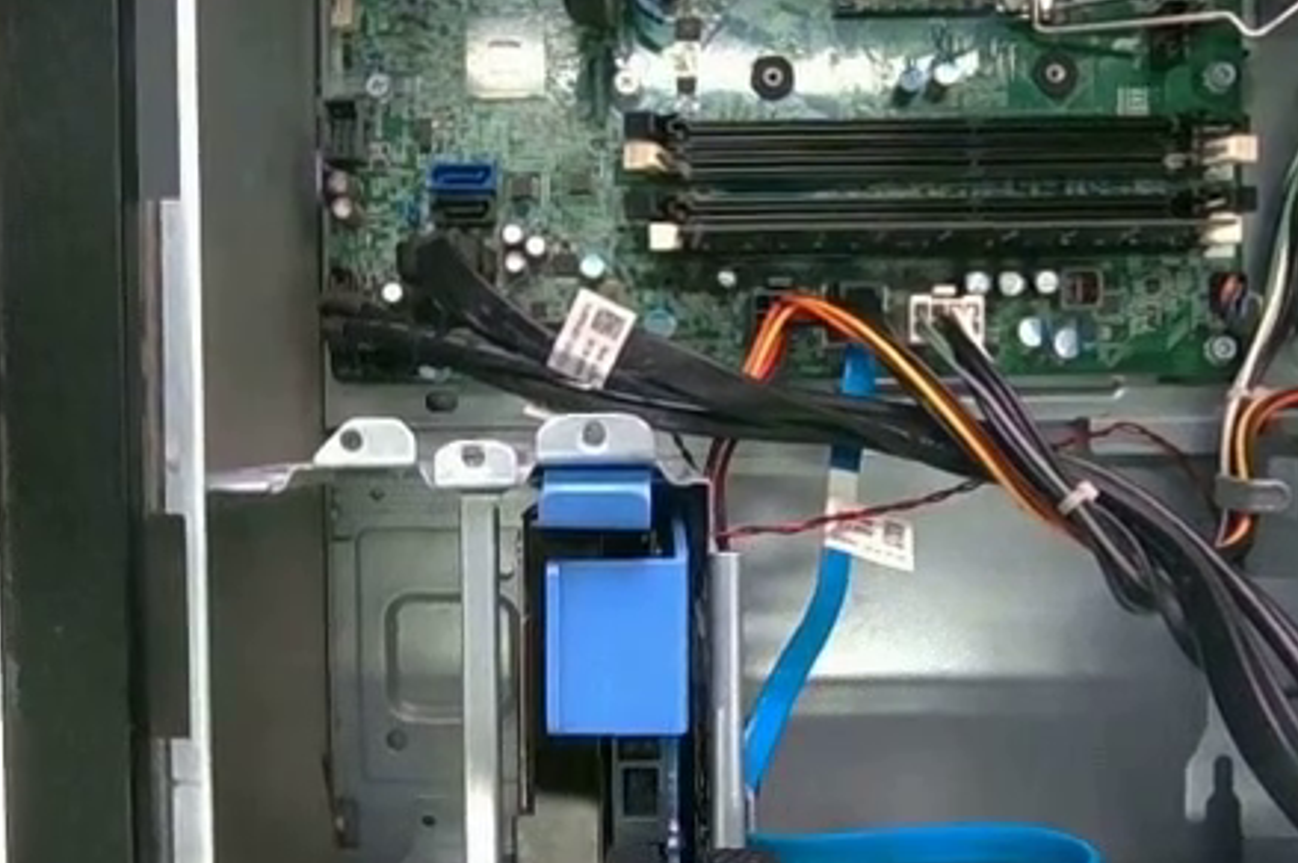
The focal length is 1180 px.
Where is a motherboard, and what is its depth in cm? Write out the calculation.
Position in the image: (684, 39)
Edge pixels: (326, 54), (1243, 54)
Apparent size = 1243 - 326 = 917 px
Physical size: about 24.4 cm
Distance = focal length * physical size / apparent size = 1180 * 24.4 / 917 = 31.4 cm
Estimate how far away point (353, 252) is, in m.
0.31
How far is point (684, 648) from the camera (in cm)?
17.7
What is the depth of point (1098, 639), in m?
0.33
